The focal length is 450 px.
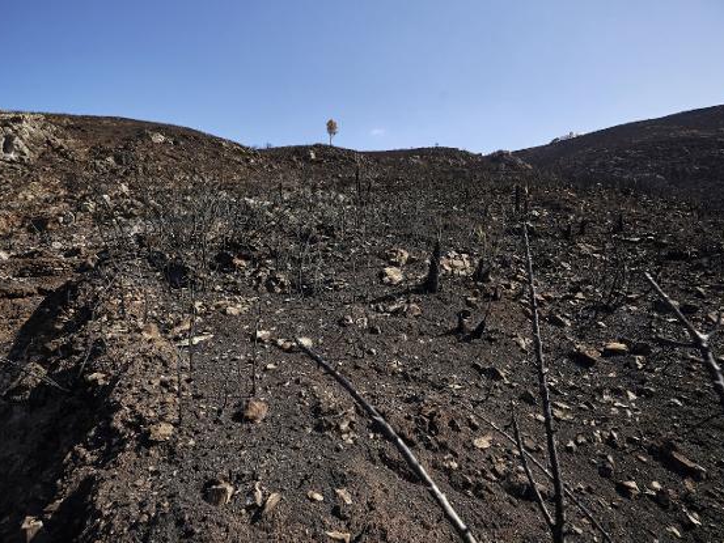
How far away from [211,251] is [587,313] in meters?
5.68

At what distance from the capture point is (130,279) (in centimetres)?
570

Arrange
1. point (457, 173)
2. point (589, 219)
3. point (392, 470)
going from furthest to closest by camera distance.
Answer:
point (457, 173)
point (589, 219)
point (392, 470)

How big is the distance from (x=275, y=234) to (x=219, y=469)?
17.9 ft

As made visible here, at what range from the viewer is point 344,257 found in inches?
294

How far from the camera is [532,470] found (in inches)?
137

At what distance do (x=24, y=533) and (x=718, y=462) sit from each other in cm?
513

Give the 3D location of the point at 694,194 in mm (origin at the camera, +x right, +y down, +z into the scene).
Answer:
(12763, -2969, 17491)

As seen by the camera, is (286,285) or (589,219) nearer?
(286,285)

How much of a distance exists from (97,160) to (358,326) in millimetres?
12310

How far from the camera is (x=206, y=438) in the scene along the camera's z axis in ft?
10.1

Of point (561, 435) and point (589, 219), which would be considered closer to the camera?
point (561, 435)

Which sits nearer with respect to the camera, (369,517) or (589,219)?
(369,517)

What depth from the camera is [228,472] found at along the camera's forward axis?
9.05ft

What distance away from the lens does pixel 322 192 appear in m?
13.3

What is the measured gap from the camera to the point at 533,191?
1462cm

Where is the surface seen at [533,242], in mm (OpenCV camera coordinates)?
(3674, -619, 9710)

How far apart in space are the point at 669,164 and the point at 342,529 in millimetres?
26410

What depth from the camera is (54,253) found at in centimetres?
827

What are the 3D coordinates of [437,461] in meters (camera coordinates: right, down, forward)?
(0.55, 1.37, 3.26)

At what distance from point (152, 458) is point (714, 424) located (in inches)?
197

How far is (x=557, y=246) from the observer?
954cm

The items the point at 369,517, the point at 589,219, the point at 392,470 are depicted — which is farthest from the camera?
the point at 589,219
